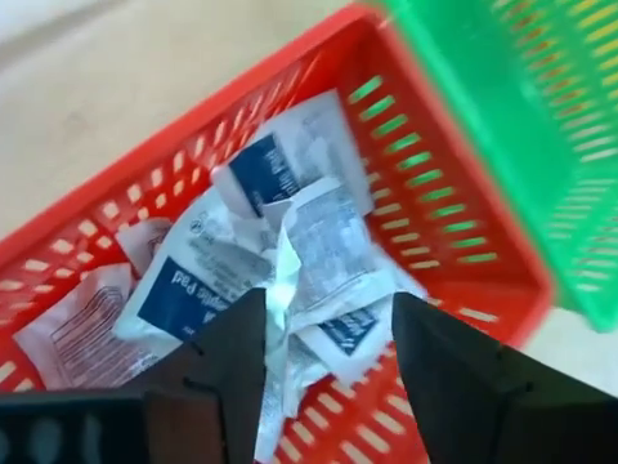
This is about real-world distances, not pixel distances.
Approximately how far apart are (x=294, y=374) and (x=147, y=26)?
0.13 m

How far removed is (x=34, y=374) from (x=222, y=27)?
0.443ft

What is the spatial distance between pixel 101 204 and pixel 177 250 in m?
0.03

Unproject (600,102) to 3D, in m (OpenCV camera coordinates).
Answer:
(0.137, -0.061, 0.199)

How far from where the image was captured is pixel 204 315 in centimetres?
12.1

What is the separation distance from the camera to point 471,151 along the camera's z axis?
0.13 m

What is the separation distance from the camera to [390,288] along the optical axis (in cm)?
15.4

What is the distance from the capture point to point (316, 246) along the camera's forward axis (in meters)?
0.14

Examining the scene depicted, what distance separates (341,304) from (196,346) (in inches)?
3.04

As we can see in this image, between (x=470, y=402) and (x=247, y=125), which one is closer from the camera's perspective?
(x=470, y=402)

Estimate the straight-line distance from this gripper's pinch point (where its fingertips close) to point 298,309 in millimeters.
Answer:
28

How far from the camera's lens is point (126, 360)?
0.12 m

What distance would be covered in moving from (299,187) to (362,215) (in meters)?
0.03

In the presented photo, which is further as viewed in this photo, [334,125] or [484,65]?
[484,65]

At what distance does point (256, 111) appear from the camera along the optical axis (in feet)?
0.39

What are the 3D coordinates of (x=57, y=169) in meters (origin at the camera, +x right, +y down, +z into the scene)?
(-0.083, -0.021, 0.134)

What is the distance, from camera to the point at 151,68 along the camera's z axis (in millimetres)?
147

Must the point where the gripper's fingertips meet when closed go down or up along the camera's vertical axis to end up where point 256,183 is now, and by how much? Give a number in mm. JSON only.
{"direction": "up", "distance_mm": 36}

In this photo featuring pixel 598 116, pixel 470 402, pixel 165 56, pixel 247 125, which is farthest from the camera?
pixel 598 116

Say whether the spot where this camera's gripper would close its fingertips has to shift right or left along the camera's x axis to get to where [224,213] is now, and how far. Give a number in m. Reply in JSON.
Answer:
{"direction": "left", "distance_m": 0.033}

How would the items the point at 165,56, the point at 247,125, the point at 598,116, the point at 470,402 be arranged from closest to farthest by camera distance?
the point at 470,402, the point at 247,125, the point at 165,56, the point at 598,116

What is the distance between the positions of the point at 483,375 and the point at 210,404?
4.2cm

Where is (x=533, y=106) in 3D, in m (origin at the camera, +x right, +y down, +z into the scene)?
(0.114, -0.064, 0.215)

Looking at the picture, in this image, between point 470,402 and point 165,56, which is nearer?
point 470,402

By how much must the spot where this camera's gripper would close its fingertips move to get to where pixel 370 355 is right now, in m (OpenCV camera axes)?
(0.014, 0.023, 0.035)

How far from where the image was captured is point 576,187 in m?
0.22

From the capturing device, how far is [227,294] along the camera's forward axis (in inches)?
4.88
